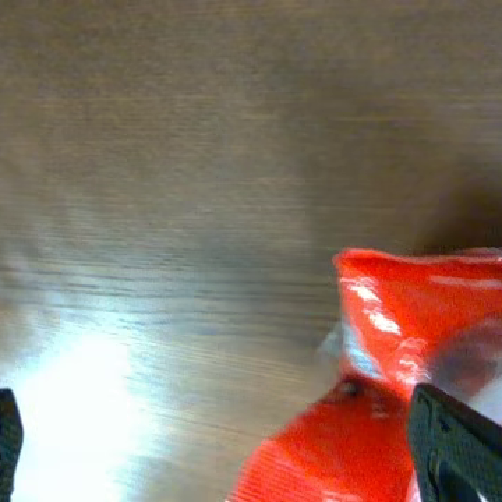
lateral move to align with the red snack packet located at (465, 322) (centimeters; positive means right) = +7.2
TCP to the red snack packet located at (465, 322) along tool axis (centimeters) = 3.7
